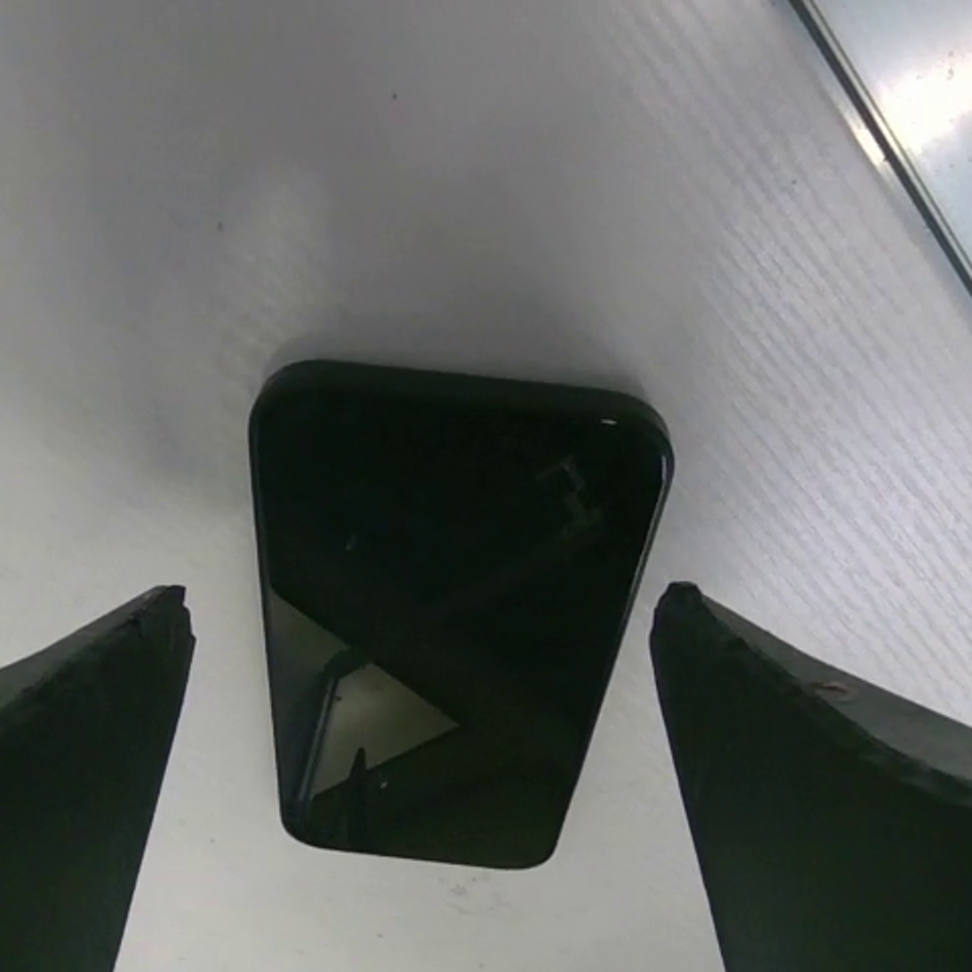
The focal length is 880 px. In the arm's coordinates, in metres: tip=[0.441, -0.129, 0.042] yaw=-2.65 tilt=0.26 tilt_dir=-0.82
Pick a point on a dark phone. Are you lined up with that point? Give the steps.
Dark phone: pixel (456, 491)
Where the gripper would land: (429, 538)
Gap right in the image ≈ 0.005 m
Gap up in the image ≈ 0.012 m
Image right, in the arm's axes = (cos(yaw), sin(yaw)) = (cos(-2.65), sin(-2.65)) = (-0.882, -0.472)
Image up, in the arm's axes = (-sin(yaw), cos(yaw)) = (0.472, -0.882)
Move = gap right × image right + gap up × image up = 0.005 × (-0.882, -0.472) + 0.012 × (0.472, -0.882) = (0.001, -0.013) m
Goal = tip + move = (0.441, -0.129) + (0.001, -0.013) = (0.442, -0.142) m
Distance to move = √(0.001² + (-0.013)²) = 0.013 m
Lined up (within 0.02 m)? 0.013 < 0.02, so yes
